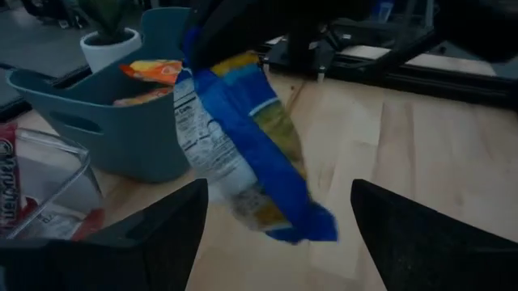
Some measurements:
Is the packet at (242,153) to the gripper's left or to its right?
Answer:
left
